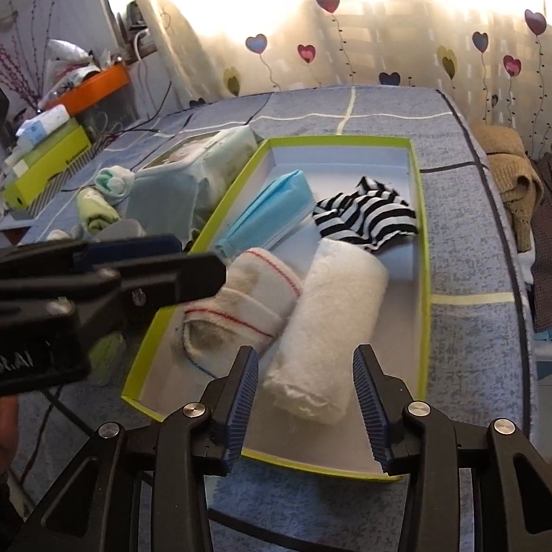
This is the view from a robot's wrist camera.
Input: If you stood in front of the camera facing into its lens, which hand would be on the side of the green cloth near (96, 215): left or right?
Output: right
Input: If the white towel roll near (308, 380) were picked up and set down right beside the blue face mask near (284, 202), would it have moved mostly toward the camera or away from the camera?
Output: away from the camera
Input: Does the black-and-white striped cloth near (369, 217) fall inside the left half of the frame?
Output: no
